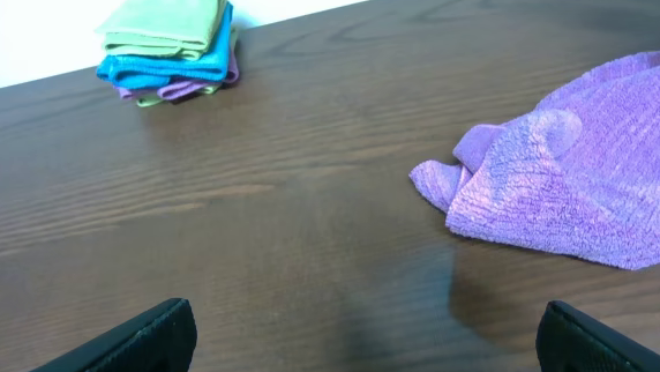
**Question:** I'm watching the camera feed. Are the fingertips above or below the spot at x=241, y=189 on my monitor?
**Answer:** Below.

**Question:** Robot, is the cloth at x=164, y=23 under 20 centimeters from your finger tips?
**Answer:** No.

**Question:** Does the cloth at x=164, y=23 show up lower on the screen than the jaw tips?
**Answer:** No.

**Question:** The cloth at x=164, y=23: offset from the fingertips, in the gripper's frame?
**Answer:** Left: 20.5 centimeters, up: 5.4 centimeters, forward: 34.7 centimeters.

